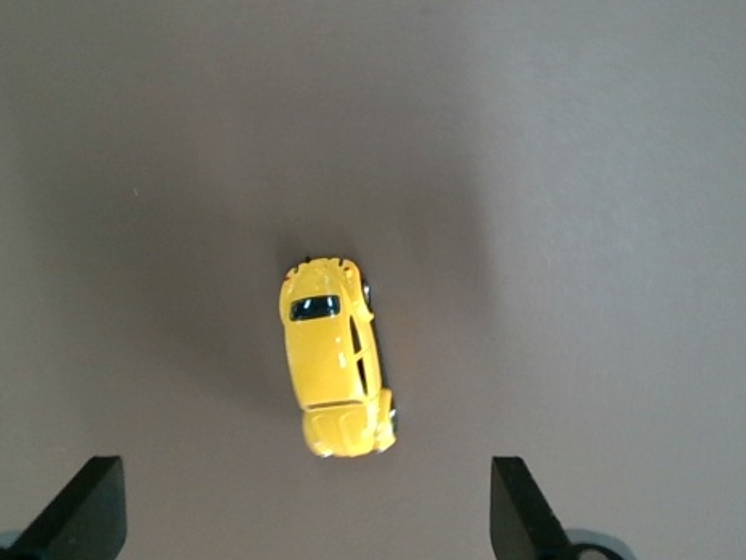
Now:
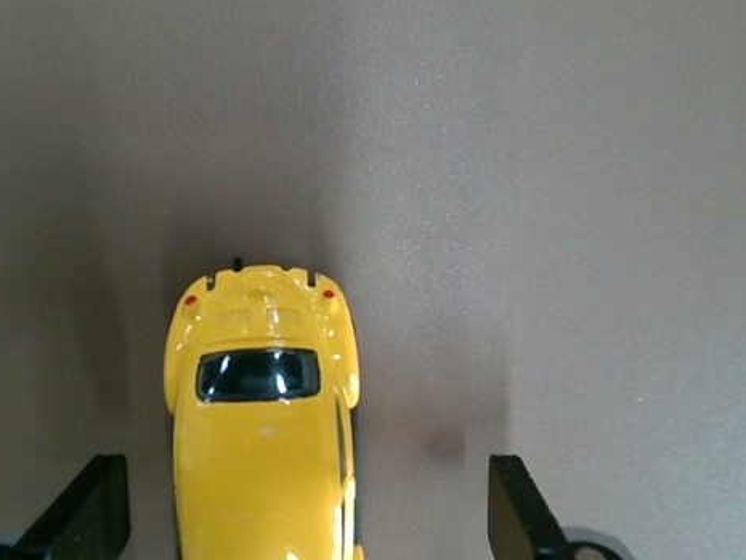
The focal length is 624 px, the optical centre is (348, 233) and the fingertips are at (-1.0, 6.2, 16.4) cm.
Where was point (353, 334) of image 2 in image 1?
[360, 287]
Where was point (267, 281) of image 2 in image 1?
[320, 266]
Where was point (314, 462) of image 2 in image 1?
[341, 343]
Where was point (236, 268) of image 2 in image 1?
[307, 261]
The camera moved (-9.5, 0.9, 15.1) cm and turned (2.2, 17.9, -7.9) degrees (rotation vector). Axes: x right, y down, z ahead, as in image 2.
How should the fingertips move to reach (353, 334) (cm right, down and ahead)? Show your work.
Match in image 1: (360, 287)
Lens distortion: small
Without the rotation = (360, 287) rotated by (-2.2, -17.9, 7.9) degrees = (150, 302)
Parallax in x = 150 - 353 = -203 px
Pixels from centre = 150 - 348 = -198 px
Depth = (focal length × move right - pixels from centre × move ahead) / parallax = (624 × (-9.5) - (-198) × 15.1) / (-203) = (-5928 - (-2989.8)) / (-203) = -2938.2 / (-203) = 14.5 cm
Right of the camera = (x - centre x) × depth / focal length = (353 - 348) × 14.5 / 624 = 0.1 cm
Down from the camera = (y - centre y) × depth / focal length = (334 - 233) × 14.5 / 624 = 2.3 cm
Offset = (right, down, depth) - fingertips = (0.1, 2.3, 14.5) - (-1.0, 6.2, 16.4) = (1.1, -3.9, -1.9) cm
Between the fingers? no
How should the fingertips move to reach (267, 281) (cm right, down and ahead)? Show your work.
Match in image 1: (320, 266)
Lens distortion: small
Without the rotation = (320, 266) rotated by (-2.2, -17.9, 7.9) degrees = (109, 275)
Parallax in x = 109 - 267 = -158 px
Pixels from centre = 109 - 348 = -239 px
Depth = (focal length × move right - pixels from centre × move ahead) / parallax = (624 × (-9.5) - (-239) × 15.1) / (-158) = (-5928 - (-3608.9)) / (-158) = -2319.1 / (-158) = 14.7 cm
Right of the camera = (x - centre x) × depth / focal length = (267 - 348) × 14.7 / 624 = -1.9 cm
Down from the camera = (y - centre y) × depth / focal length = (281 - 233) × 14.7 / 624 = 1.1 cm
Offset = (right, down, depth) - fingertips = (-1.9, 1.1, 14.7) - (-1.0, 6.2, 16.4) = (-0.9, -5.1, -1.7) cm
Between the fingers? no
